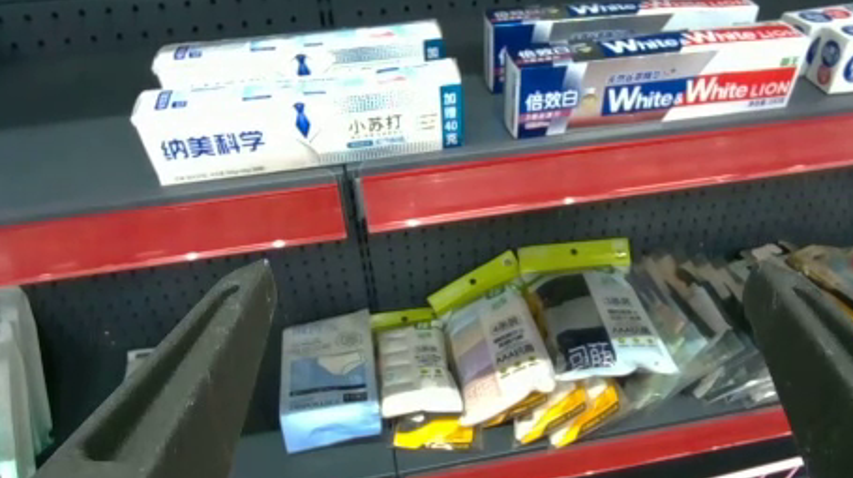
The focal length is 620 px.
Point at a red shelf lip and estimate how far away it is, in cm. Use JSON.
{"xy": [508, 184], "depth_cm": 44.3}
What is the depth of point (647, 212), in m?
0.88
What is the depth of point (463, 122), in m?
0.47
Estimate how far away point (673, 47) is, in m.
0.43
